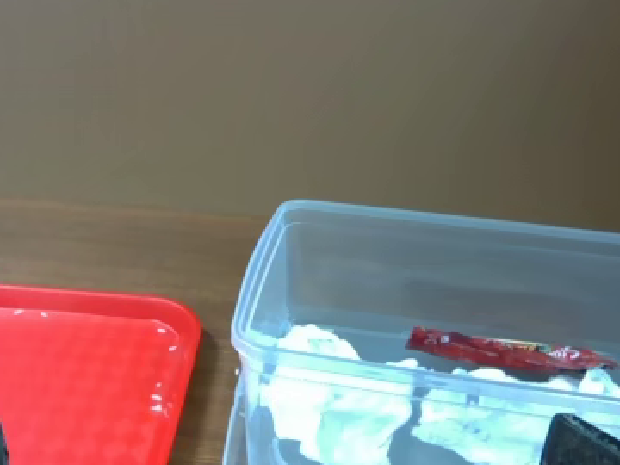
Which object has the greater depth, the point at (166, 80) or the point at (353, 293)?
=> Probably the point at (166, 80).
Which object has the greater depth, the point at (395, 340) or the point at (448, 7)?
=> Probably the point at (448, 7).
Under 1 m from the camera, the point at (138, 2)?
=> Yes
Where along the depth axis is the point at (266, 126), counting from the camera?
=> Roughly 0.589 m from the viewpoint.
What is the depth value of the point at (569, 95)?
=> Estimated at 0.566 m.
